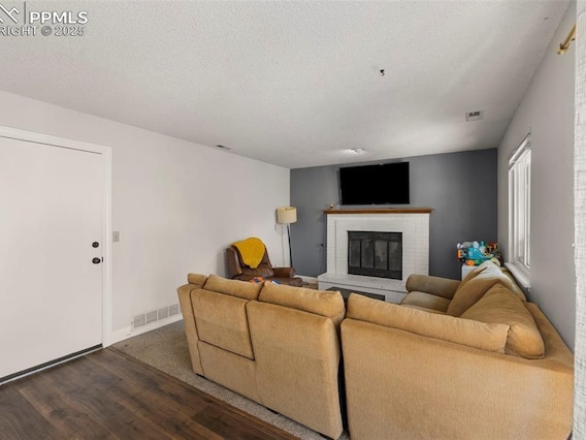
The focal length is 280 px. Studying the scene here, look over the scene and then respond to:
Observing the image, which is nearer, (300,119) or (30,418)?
(30,418)

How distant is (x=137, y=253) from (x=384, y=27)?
3319 millimetres

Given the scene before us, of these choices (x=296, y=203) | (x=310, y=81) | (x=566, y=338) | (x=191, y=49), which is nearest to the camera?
(x=566, y=338)

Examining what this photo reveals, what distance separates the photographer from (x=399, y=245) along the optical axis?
16.7ft

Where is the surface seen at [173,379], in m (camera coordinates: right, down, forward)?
(-1.03, 1.38, 2.40)

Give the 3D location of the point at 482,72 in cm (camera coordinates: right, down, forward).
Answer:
(139, -108, 208)

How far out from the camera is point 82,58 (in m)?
1.87

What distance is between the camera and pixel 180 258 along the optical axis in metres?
3.83

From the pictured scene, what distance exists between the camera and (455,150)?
4444mm

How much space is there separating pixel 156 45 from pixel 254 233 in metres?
3.70

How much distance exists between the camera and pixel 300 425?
75.0 inches

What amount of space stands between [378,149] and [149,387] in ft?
13.3

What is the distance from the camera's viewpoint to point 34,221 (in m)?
2.54

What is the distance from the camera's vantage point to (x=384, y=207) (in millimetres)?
5211

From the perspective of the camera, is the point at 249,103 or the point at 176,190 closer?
the point at 249,103

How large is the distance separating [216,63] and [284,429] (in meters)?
2.53

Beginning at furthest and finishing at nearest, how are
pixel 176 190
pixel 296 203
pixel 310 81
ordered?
pixel 296 203 → pixel 176 190 → pixel 310 81

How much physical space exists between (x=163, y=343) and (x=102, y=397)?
36.3 inches

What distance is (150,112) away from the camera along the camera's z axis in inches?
111

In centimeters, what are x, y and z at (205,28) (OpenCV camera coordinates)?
(-50, -109, 158)

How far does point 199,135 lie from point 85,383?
2.86 meters

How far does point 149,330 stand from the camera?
343 centimetres

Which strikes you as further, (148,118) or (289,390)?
(148,118)
